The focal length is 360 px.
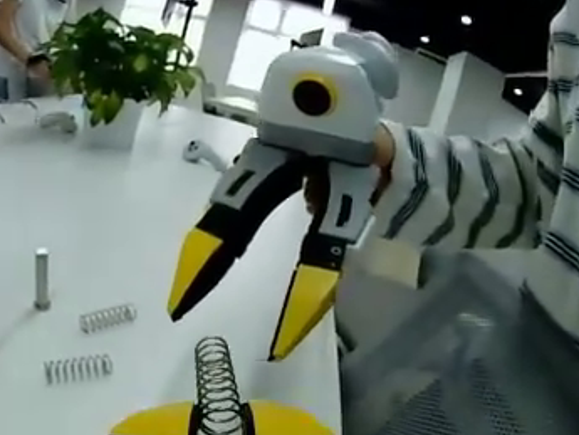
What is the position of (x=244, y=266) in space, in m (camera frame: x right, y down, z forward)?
(-0.059, 0.064, 0.457)

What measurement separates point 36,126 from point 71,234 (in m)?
0.631

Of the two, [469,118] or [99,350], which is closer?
[99,350]

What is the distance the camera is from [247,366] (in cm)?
29.0

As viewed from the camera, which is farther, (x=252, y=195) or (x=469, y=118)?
(x=469, y=118)

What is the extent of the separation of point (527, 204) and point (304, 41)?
2.941 meters

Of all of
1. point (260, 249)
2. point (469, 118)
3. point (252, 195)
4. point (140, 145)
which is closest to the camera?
point (252, 195)

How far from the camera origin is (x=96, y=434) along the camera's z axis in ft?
0.566

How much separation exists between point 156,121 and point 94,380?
4.029 feet

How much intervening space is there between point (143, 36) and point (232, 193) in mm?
670

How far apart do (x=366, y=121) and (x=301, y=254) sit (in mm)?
86

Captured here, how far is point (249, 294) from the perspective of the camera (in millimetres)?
396

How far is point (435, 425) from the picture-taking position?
0.220 metres

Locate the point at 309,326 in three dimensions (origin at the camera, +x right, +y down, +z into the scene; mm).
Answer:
(10, 50, 159)

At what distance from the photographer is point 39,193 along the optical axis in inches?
17.18

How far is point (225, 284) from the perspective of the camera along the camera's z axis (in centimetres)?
40.0

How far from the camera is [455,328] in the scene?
271 mm

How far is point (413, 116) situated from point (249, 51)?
2.870m

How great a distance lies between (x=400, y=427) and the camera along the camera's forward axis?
242 mm

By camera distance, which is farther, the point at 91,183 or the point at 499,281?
the point at 91,183

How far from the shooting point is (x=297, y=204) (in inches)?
31.41

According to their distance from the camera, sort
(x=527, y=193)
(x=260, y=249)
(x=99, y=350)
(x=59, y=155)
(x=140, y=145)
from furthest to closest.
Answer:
(x=140, y=145), (x=59, y=155), (x=260, y=249), (x=527, y=193), (x=99, y=350)

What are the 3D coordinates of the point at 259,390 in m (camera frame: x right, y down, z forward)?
(-0.021, 0.142, 0.267)
